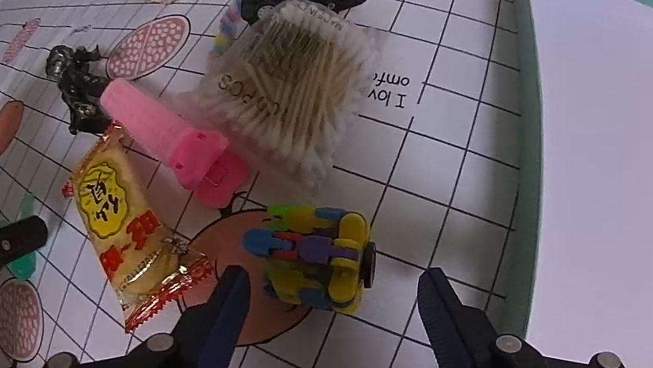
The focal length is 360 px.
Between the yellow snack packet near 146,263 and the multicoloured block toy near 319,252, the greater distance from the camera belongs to the yellow snack packet.
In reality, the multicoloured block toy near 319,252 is 1.8 in wide.
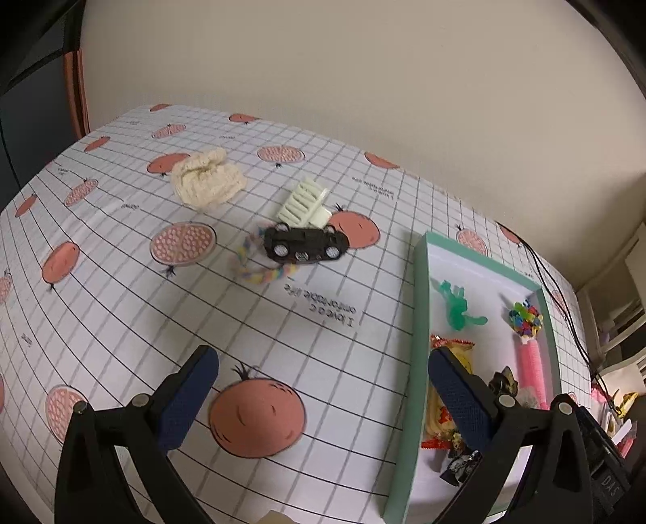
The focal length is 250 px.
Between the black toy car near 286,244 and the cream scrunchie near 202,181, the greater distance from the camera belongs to the cream scrunchie.
